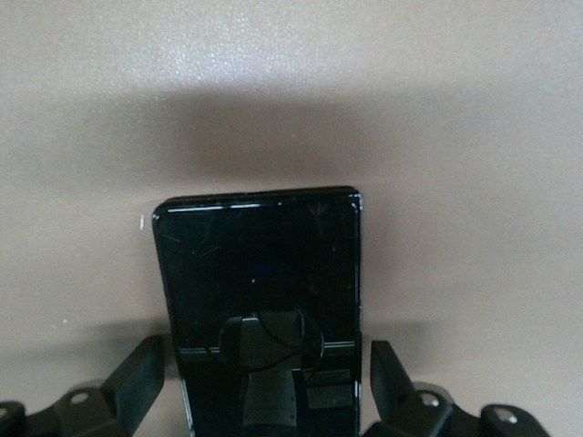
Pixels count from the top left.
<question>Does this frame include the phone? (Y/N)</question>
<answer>Y.</answer>
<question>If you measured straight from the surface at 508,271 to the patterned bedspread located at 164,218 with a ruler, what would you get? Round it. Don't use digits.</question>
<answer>No patterned bedspread in this image.</answer>
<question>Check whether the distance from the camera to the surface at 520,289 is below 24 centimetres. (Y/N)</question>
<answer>Y.</answer>
